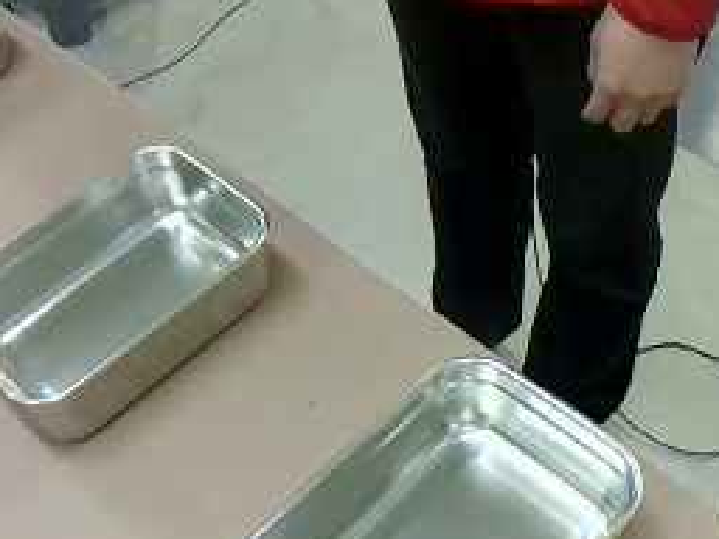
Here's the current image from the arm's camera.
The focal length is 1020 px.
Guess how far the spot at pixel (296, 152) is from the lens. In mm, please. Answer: 2040
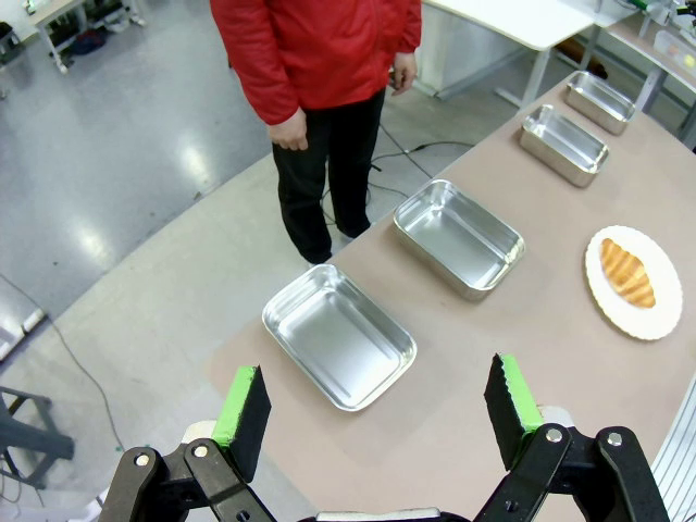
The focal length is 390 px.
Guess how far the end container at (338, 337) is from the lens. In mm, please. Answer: 543
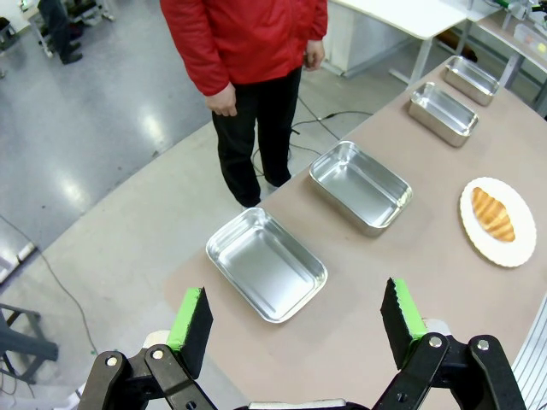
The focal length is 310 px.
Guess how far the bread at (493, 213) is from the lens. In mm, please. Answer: 533
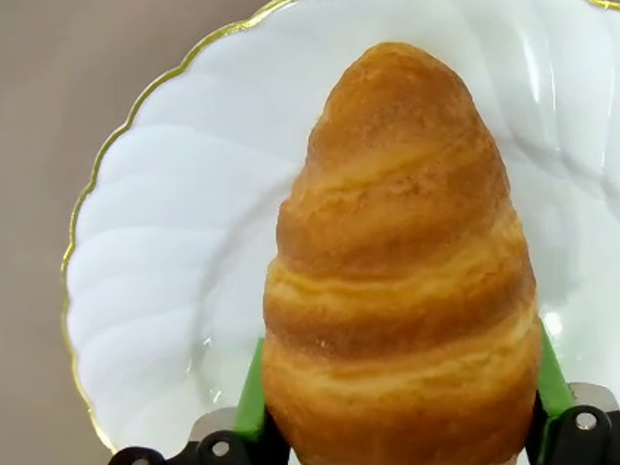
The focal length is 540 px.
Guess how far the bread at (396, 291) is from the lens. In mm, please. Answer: 95
